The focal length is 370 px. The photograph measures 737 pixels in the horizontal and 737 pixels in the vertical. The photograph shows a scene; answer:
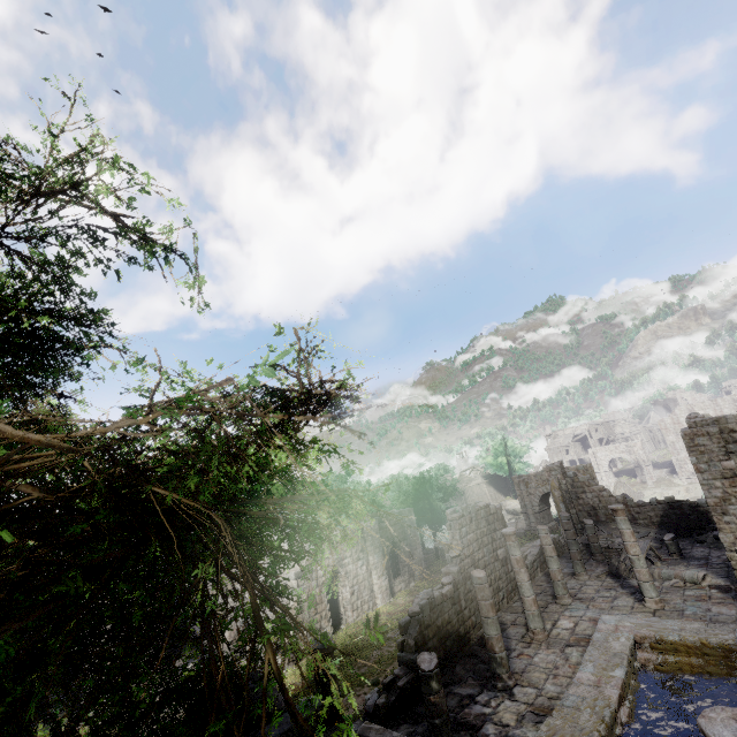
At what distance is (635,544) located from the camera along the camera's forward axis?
50.6 feet

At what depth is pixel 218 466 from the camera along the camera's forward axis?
2143mm

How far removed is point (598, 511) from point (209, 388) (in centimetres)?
3263

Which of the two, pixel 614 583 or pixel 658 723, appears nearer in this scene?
pixel 658 723

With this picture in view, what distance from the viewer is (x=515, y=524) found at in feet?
168

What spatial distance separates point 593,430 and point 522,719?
74064mm

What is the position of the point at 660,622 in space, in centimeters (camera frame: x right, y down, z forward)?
(1034, 900, 1305)

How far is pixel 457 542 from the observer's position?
56.3 feet

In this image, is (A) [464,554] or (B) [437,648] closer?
(B) [437,648]

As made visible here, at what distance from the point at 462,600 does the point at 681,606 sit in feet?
28.0

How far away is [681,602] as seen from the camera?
1497cm

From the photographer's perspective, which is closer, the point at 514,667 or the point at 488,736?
the point at 488,736

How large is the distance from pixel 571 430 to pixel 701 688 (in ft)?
236

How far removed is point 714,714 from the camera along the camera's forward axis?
4012 millimetres

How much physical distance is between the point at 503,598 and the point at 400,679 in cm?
779

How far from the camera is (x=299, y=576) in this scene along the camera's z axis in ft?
77.2

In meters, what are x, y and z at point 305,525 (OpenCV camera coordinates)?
(-0.38, 0.96, 2.26)

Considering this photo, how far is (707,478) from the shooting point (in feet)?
52.2

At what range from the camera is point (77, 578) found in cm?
144

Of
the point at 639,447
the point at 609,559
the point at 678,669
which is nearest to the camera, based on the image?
the point at 678,669

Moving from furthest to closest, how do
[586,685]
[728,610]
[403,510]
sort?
[403,510] → [728,610] → [586,685]

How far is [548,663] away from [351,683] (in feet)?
32.1

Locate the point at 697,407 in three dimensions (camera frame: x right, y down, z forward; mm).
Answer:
(47899, 5620, 53688)
